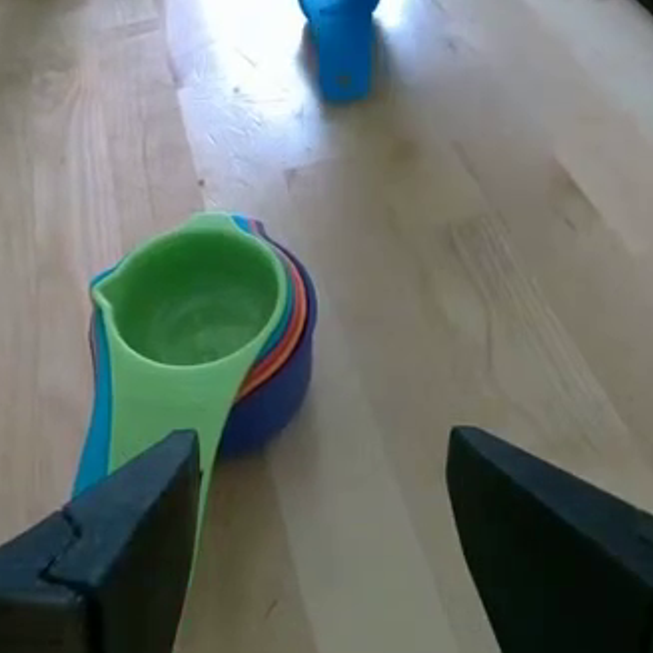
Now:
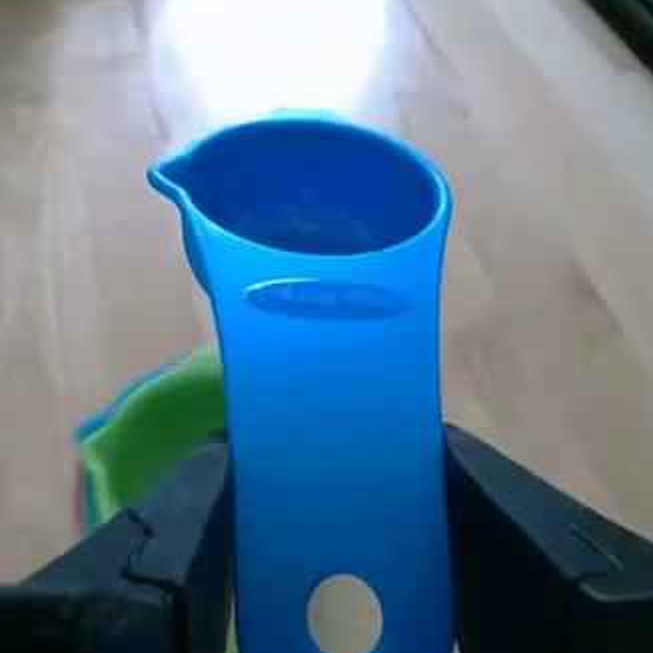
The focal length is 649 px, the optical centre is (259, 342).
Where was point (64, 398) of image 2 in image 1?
[87, 295]
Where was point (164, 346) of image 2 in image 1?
hidden
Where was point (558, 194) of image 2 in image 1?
[542, 107]
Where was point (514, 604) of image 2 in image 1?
on the gripper
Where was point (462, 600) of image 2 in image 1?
on the gripper
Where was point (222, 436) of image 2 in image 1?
on the gripper
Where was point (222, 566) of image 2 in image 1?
on the gripper
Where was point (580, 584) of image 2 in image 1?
on the gripper
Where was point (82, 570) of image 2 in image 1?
on the gripper
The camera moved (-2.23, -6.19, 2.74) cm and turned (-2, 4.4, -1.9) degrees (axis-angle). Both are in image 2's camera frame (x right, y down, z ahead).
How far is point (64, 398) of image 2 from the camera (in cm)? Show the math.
In image 1: (87, 295)
Lens distortion: small
With the camera's turn undone = (87, 295) rotated by (2, -4.4, 1.9) degrees = (34, 264)
Shift in y = 264 - 398 = -134 px
Pixels from centre = 264 - 342 = -78 px
Depth = (focal length × move down - pixels from centre × move ahead) / shift = (649 × (-6.19) - (-78) × 2.74) / (-134) = (-4017.31 - (-213.72)) / (-134) = -3803.59 / (-134) = 28.4 cm
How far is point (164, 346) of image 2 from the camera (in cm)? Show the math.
In image 1: hidden, so can't triangulate
Depth ≈ 29.8 cm
